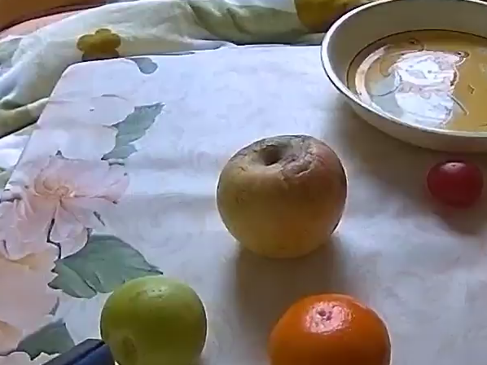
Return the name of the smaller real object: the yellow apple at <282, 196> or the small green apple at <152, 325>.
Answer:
the small green apple
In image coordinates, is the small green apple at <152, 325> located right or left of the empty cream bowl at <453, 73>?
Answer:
left
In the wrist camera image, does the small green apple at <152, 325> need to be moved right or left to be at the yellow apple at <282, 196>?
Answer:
right
